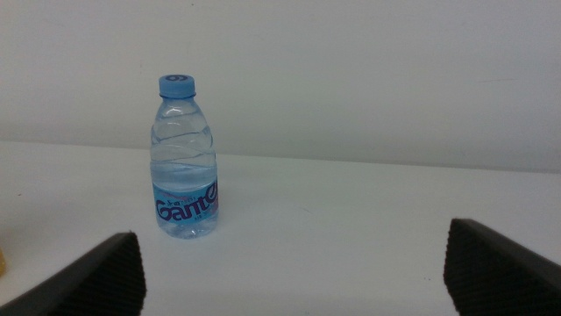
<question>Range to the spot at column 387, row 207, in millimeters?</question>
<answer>Maybe 503 millimeters.</answer>
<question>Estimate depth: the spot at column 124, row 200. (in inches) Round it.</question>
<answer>I'd say 19 inches.</answer>
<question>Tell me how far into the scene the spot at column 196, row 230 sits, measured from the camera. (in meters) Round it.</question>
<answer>That's 0.42 meters.</answer>
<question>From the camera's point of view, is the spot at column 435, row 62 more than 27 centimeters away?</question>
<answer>yes</answer>
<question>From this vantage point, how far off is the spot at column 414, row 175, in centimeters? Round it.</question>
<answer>Depth: 58 centimeters.</answer>
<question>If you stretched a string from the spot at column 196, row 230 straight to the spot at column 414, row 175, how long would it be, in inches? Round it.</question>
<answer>roughly 13 inches</answer>
